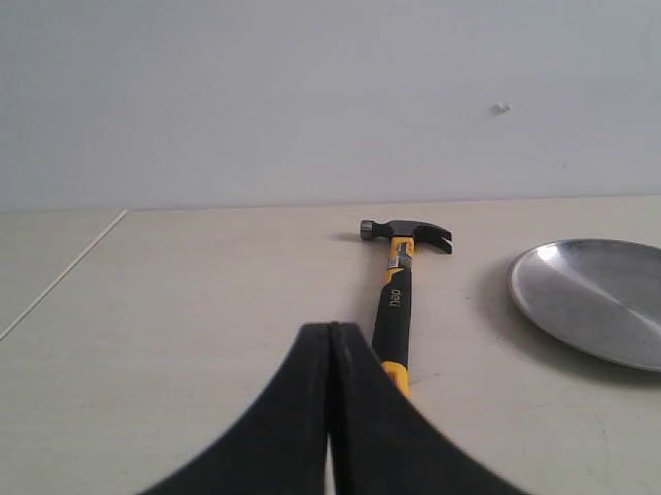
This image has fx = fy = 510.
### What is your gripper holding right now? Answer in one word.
Nothing

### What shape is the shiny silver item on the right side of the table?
Round and shallow, like a plate

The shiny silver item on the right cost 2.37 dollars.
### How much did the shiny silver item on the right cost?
It cost 2.37 dollars.

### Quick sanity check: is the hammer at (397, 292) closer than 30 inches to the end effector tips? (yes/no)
Yes.

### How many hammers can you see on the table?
There is one hammer on the table.

